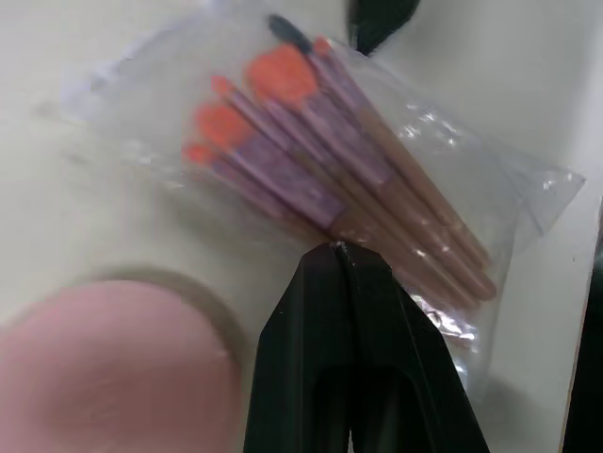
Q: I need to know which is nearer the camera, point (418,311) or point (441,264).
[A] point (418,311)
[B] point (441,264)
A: [A] point (418,311)
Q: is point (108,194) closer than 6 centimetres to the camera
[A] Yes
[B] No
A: [B] No
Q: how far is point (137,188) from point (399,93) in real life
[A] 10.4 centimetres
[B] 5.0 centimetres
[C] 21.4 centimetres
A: [A] 10.4 centimetres
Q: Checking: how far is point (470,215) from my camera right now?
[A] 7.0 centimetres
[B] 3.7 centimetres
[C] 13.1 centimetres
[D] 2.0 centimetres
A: [C] 13.1 centimetres
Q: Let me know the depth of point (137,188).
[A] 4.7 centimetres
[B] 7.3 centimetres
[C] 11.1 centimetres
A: [C] 11.1 centimetres
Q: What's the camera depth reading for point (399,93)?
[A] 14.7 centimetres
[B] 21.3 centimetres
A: [A] 14.7 centimetres
